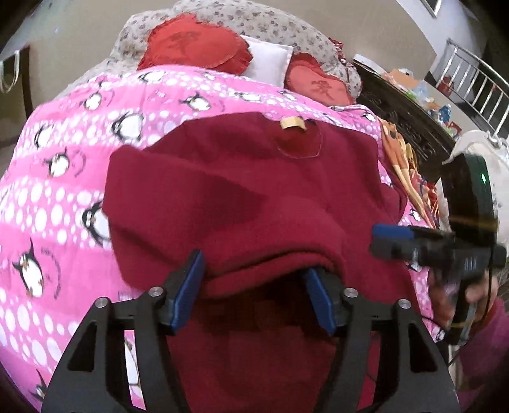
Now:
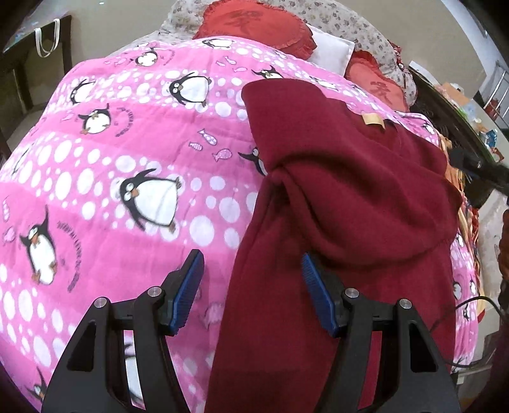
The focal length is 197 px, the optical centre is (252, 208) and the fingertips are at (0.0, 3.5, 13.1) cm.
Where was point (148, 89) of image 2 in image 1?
[95, 131]
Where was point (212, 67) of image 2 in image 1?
[145, 104]
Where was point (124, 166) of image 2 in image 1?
[83, 199]
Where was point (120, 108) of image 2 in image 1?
[75, 151]
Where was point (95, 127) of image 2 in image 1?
[58, 171]
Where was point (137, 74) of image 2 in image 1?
[86, 117]
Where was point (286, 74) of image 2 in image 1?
[210, 97]
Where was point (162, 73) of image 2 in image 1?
[105, 115]
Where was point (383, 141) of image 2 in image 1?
[301, 141]
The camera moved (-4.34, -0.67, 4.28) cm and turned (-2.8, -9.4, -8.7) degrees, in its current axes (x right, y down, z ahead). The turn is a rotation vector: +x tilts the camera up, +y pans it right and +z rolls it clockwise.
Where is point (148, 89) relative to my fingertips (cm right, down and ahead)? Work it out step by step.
In image 1: (95, 131)
Lens distortion: too large to triangulate
Depth by eye ≈ 17.7 cm
Right of the camera ≈ -12.2 cm
Down from the camera ≈ -14.1 cm
From the fingertips = (right, down, depth) - fingertips = (-12.2, -14.1, 17.7) - (0.0, 3.5, 13.1) = (-12.2, -17.6, 4.6) cm
Between the fingers? no
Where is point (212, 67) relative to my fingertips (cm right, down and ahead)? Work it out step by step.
In image 1: (145, 104)
Lens distortion: large, but it mostly cancels out here
Without the rotation = (145, 104) rotated by (2.8, 9.4, 8.7) degrees = (198, 86)
Shift in y = 86 - 67 = 19 px
Pixels from centre = 86 - 208 = -122 px
Depth = (focal length * move down - pixels from centre * move ahead) / shift = (197 * (-0.67) - (-122) * 4.28) / 19 = (-131.99 - (-522.16)) / 19 = 390.17 / 19 = 20.5 cm
Right of the camera ≈ -5.1 cm
Down from the camera ≈ -18.3 cm
From the fingertips = (right, down, depth) - fingertips = (-5.1, -18.3, 20.5) - (0.0, 3.5, 13.1) = (-5.1, -21.8, 7.4) cm
Between the fingers? no
